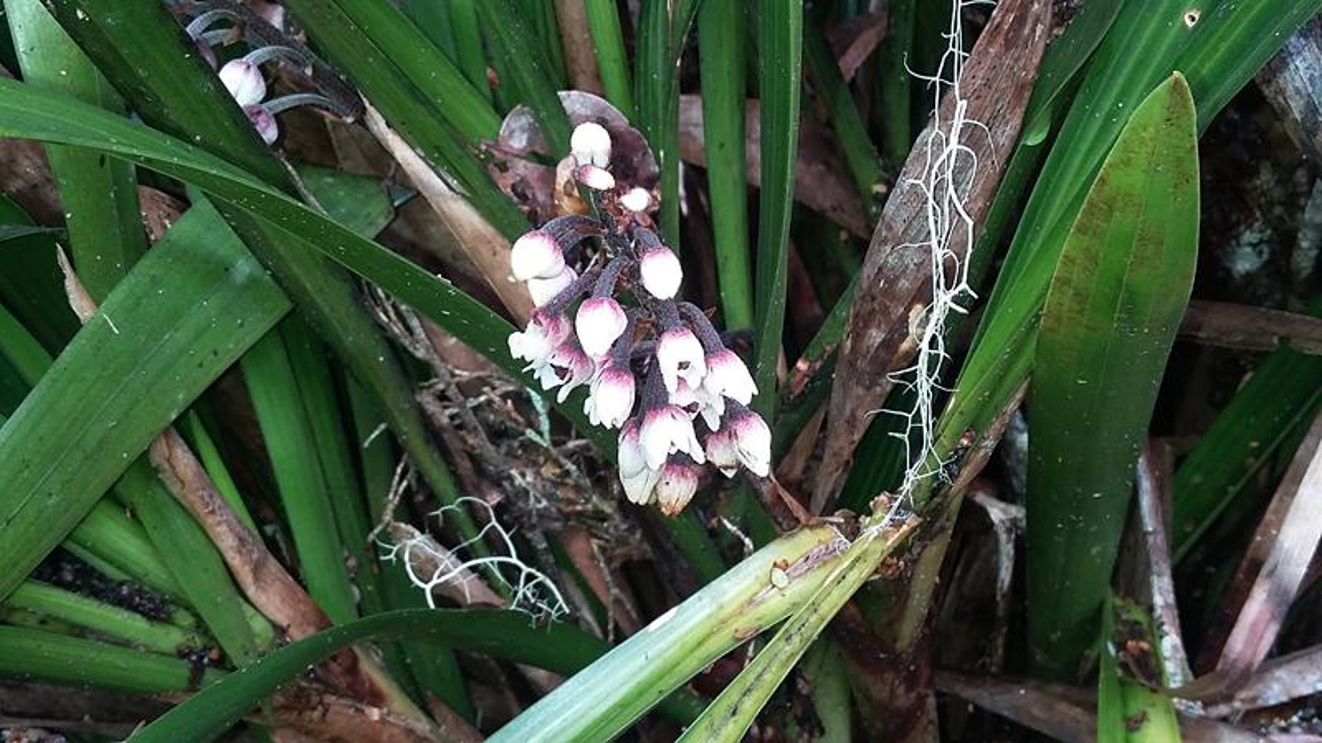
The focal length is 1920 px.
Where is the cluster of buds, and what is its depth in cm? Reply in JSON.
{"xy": [635, 342], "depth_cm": 44.6}
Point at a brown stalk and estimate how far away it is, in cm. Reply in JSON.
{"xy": [1155, 558], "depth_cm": 53.6}
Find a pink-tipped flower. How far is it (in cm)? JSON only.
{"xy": [635, 466], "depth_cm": 44.7}
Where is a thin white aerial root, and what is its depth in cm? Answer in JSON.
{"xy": [473, 568], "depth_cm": 57.2}
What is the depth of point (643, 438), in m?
0.433
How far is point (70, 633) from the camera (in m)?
0.505
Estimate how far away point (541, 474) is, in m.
0.544
